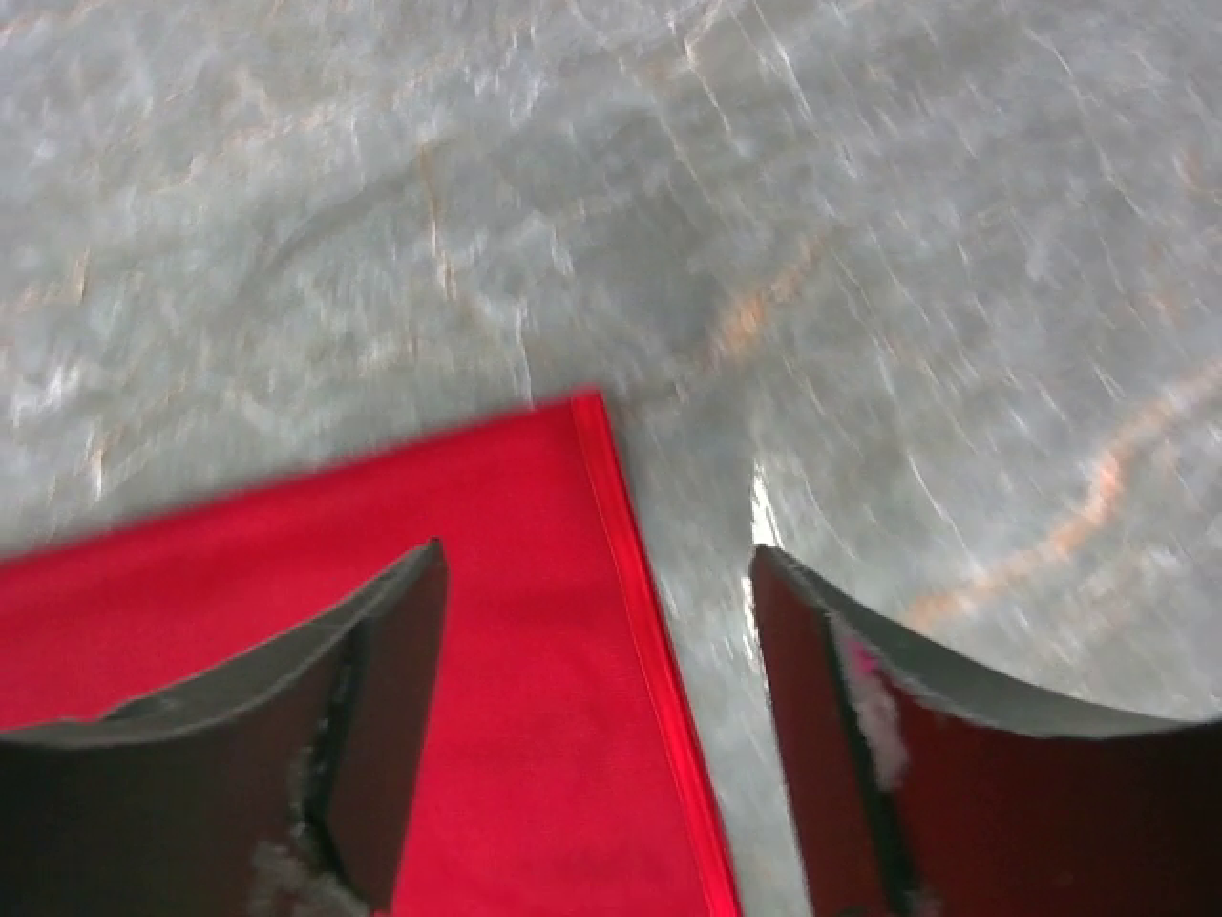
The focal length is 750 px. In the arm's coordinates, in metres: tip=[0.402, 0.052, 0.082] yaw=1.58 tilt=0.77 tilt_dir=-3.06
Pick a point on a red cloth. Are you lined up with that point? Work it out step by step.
Red cloth: at (566, 801)
Spot straight below the gripper: (615, 509)
Error right in the image ≈ -0.016 m
Error up in the image ≈ -0.092 m
Image right, in the arm's axes = (cos(yaw), sin(yaw)) = (cos(1.58), sin(1.58)) = (-0.009, 1.000)
Image up, in the arm's axes = (-sin(yaw), cos(yaw)) = (-1.000, -0.009)
Move = error right × image right + error up × image up = -0.016 × (-0.009, 1.000) + (-0.092) × (-1.000, -0.009) = (0.092, -0.015) m
Target = tip + move = (0.402, 0.052) + (0.092, -0.015) = (0.494, 0.037) m
Distance to move = √(0.092² + (-0.015)²) = 0.093 m
Lined up (within 0.02 m)? 0.093 ≥ 0.02, so no
